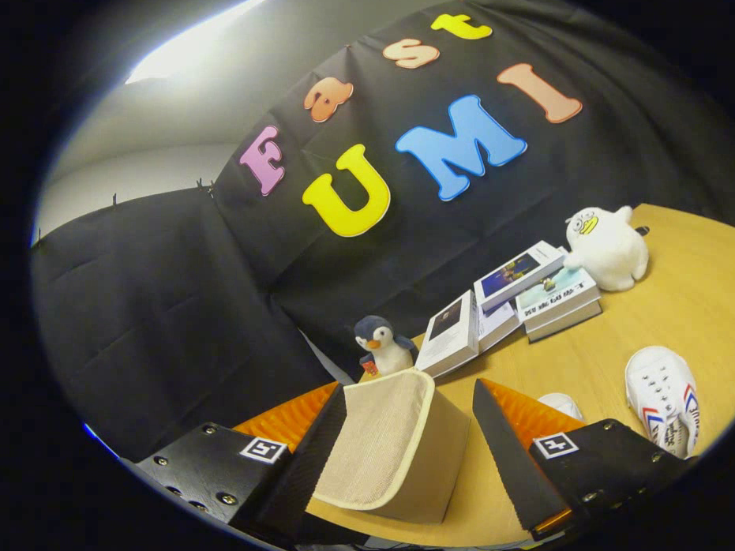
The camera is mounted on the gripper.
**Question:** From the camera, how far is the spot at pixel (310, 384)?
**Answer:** 1.067 m.

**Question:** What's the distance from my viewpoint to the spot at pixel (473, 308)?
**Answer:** 0.603 m.

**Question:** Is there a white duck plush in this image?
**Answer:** Yes.

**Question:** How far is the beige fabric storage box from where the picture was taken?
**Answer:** 0.239 m.

